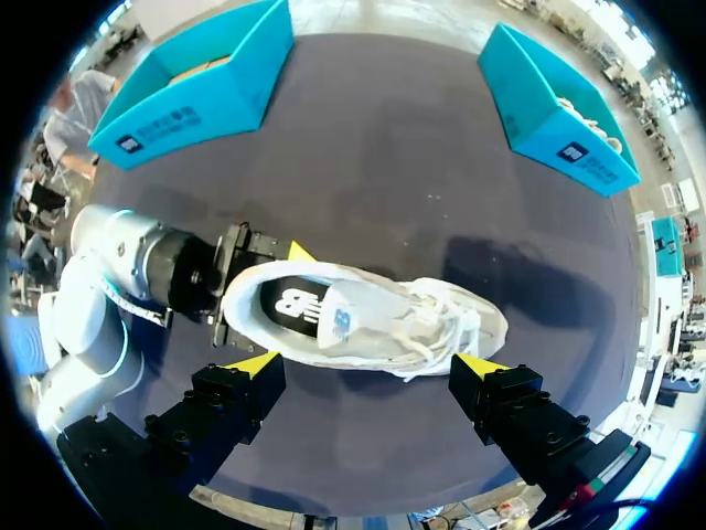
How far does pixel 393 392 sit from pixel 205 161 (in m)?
0.427

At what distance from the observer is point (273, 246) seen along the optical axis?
22.4 cm

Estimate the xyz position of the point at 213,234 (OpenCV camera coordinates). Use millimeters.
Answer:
(-208, -49, 259)

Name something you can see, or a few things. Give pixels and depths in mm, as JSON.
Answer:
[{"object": "shoe", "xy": [375, 325], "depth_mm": 186}]

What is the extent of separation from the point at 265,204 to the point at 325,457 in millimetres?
353

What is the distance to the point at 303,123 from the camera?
281 millimetres

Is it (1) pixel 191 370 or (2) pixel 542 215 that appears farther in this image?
(2) pixel 542 215

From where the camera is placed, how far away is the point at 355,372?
25.9 cm

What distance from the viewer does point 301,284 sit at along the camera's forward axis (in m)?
0.219

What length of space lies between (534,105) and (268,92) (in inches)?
16.53

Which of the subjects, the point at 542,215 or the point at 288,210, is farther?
the point at 542,215

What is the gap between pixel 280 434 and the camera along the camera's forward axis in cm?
24.3

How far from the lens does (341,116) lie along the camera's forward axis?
0.286m

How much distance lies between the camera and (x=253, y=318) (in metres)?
0.179

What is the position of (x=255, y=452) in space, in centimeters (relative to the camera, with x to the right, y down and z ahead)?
(-16.7, 26.8, 23.5)

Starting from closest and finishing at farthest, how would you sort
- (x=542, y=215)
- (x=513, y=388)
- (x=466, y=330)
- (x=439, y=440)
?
(x=513, y=388) < (x=466, y=330) < (x=439, y=440) < (x=542, y=215)

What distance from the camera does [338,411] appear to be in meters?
0.252

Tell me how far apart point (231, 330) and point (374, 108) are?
354 millimetres
